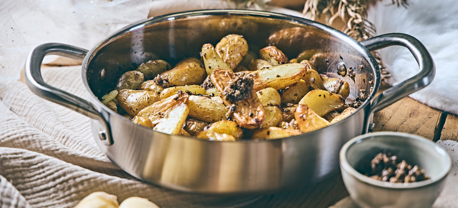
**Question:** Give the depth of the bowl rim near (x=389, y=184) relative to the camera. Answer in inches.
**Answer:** 10.7 inches

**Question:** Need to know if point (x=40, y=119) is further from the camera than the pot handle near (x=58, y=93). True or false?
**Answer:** True

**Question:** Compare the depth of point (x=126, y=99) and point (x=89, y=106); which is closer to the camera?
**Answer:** Point (x=89, y=106)

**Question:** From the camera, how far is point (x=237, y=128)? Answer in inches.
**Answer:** 13.7 inches

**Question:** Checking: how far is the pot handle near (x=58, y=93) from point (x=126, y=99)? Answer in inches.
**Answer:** 3.3 inches

